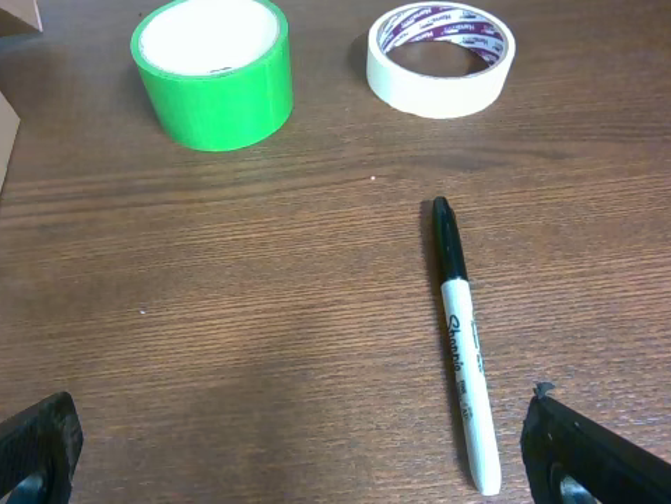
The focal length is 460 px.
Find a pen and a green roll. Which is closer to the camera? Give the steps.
Pen: pixel (456, 291), depth ≈ 20.5 cm
Green roll: pixel (211, 51), depth ≈ 29.5 cm
Comparison: 20.5 < 29.5
Closer: pen
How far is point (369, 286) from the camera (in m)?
0.220
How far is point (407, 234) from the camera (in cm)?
23.6
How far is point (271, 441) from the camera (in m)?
0.184
